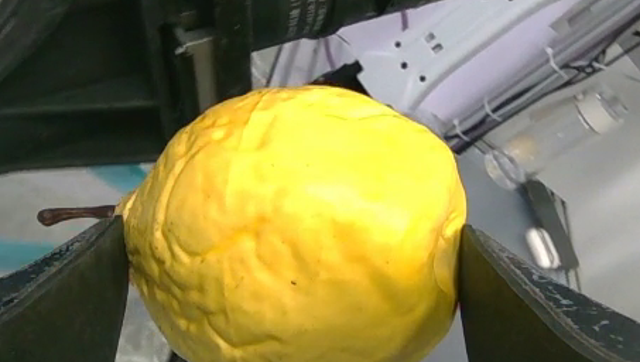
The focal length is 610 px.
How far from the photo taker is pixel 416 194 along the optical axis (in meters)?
0.122

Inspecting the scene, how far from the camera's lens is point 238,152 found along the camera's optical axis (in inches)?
4.75

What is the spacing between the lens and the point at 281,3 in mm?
179

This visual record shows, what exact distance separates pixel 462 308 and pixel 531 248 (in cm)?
78.5

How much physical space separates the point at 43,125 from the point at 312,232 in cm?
11.8

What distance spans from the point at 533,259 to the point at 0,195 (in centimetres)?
69.2

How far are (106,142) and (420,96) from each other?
338 mm

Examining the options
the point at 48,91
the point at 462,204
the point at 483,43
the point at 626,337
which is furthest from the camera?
the point at 483,43

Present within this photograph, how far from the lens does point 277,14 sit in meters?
0.181

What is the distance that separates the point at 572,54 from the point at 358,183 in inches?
29.46

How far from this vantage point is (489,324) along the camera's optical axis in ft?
0.378

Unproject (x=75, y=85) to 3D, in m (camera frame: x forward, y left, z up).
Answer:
(0.186, 0.075, 0.029)

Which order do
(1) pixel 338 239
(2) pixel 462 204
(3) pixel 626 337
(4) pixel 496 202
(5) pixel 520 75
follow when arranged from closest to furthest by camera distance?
(3) pixel 626 337 < (1) pixel 338 239 < (2) pixel 462 204 < (5) pixel 520 75 < (4) pixel 496 202

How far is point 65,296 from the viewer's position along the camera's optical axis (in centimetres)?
10.2

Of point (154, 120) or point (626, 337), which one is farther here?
point (154, 120)

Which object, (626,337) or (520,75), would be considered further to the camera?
(520,75)

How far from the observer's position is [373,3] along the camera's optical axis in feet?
0.660

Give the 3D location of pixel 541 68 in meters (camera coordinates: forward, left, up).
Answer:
(0.798, -0.293, 0.148)

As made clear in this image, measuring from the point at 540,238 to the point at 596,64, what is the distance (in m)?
0.254

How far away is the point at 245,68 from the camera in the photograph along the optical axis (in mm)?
182

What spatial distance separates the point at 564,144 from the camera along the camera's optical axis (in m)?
0.867

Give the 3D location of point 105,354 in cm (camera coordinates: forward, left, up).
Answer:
(12.1, 4.2, -3.4)

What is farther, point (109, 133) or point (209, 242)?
point (109, 133)
